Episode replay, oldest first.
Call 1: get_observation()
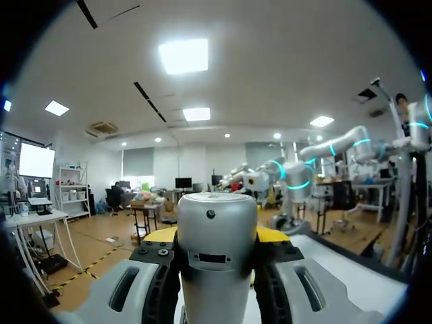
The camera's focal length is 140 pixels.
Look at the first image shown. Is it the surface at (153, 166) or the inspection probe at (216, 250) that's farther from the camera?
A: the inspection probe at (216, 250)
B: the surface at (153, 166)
B

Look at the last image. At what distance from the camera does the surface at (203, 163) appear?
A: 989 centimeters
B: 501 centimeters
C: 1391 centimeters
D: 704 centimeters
B

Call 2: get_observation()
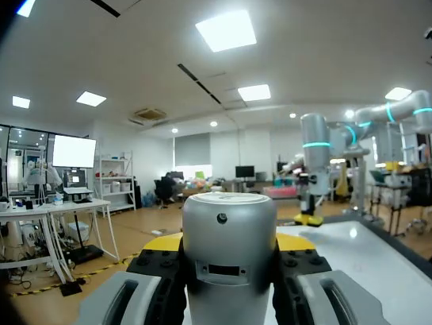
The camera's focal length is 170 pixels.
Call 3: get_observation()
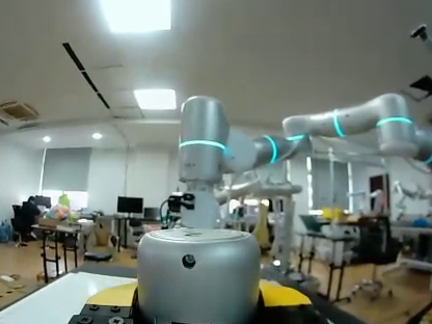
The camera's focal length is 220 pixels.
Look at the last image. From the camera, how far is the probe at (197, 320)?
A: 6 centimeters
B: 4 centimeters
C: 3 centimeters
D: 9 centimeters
A

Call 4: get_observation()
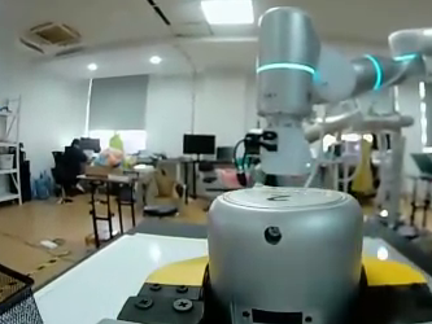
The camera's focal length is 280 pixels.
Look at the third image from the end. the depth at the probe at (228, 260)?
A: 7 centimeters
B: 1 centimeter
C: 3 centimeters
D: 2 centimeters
A

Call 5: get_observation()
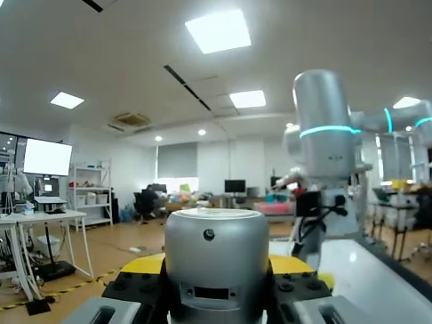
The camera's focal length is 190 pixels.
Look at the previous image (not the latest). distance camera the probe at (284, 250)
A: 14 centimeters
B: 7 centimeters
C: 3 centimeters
B

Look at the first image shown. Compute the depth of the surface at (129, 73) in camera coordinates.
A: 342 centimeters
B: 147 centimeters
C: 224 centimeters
B

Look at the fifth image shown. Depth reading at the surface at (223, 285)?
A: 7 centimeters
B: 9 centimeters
A

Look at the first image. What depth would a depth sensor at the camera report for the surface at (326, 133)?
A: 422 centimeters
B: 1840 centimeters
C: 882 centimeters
A

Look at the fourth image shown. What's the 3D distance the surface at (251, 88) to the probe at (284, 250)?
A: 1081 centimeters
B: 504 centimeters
B

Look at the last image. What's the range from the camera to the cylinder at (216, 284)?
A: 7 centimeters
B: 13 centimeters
A

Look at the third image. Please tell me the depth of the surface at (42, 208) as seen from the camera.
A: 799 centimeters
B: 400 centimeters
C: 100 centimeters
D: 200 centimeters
B

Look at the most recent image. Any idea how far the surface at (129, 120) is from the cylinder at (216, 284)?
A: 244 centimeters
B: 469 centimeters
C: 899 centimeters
B

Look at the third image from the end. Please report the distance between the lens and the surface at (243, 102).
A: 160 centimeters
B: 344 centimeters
B

